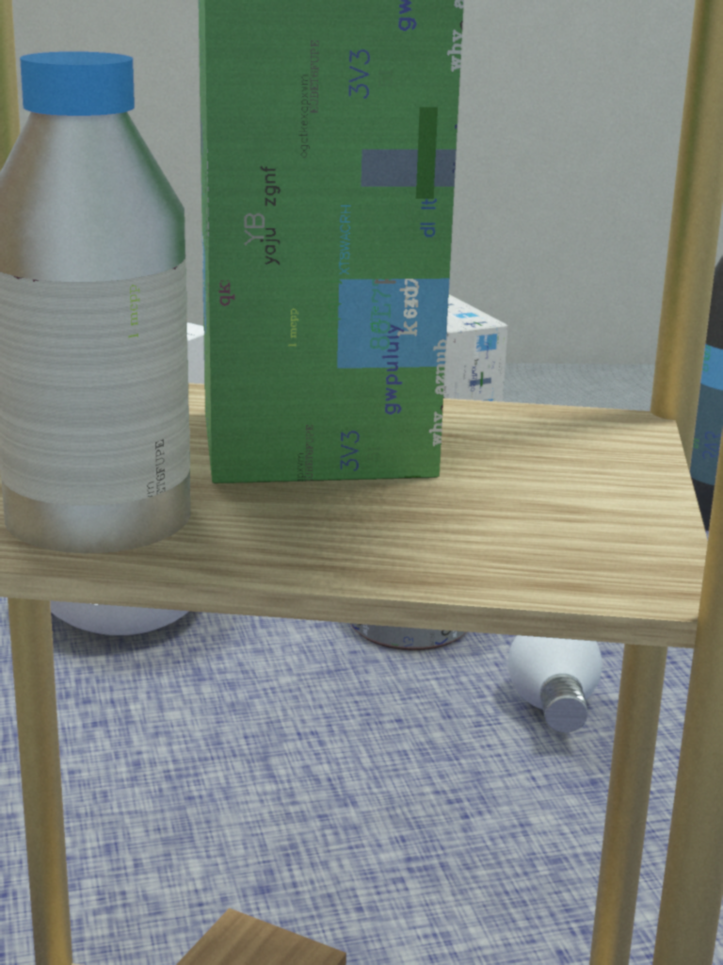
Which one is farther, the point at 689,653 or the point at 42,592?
the point at 689,653

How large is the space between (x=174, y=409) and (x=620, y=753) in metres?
0.271

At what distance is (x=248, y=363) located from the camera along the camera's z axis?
453 millimetres

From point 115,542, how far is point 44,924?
0.309 metres

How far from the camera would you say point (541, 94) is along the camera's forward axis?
4.033 m

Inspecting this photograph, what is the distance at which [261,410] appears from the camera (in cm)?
46.0

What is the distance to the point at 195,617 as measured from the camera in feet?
3.301

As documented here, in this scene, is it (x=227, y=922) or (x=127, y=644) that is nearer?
(x=227, y=922)

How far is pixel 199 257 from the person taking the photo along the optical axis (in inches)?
163.86

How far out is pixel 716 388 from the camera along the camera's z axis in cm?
112.1

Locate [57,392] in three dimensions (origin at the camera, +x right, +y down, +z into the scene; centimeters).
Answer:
(-8.3, -2.5, 40.0)

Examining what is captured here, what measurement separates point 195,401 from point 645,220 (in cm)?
382.1

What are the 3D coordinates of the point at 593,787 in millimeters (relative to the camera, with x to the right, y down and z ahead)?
(133, 174, 831)

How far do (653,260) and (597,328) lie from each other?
0.254 m

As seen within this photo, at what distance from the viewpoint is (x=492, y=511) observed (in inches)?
17.87

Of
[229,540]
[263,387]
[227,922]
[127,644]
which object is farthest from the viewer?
[127,644]

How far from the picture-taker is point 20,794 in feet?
2.658
